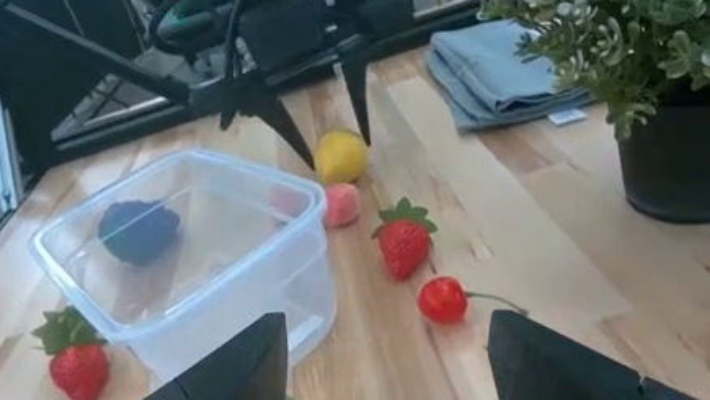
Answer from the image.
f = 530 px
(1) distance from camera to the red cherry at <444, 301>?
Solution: 27.2 cm or so.
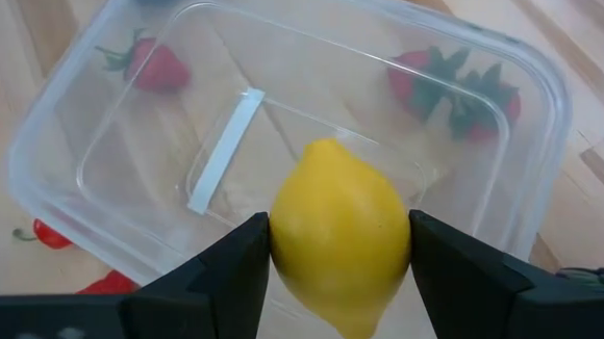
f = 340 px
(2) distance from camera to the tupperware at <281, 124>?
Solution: 20.5 cm or so.
